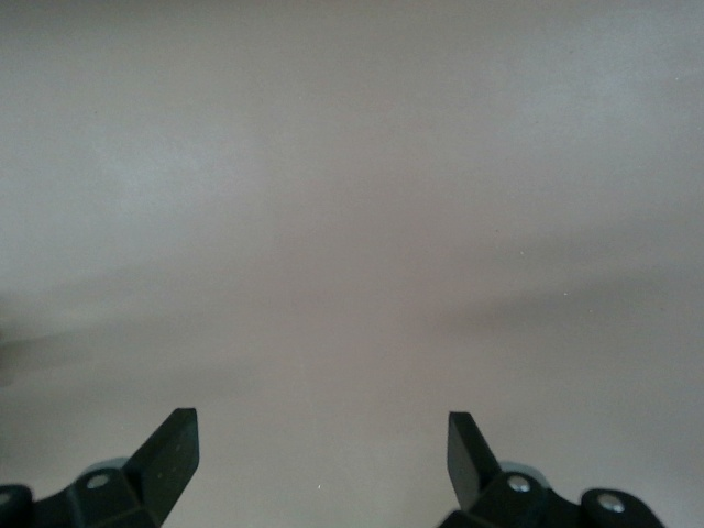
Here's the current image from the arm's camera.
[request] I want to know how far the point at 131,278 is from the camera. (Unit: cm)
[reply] 55.1
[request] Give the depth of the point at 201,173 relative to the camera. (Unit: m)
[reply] 0.525
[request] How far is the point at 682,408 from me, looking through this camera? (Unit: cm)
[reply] 56.5
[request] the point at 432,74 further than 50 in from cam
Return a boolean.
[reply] False
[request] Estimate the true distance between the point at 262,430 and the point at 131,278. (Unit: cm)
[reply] 26.9
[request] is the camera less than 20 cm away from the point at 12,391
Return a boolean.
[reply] False
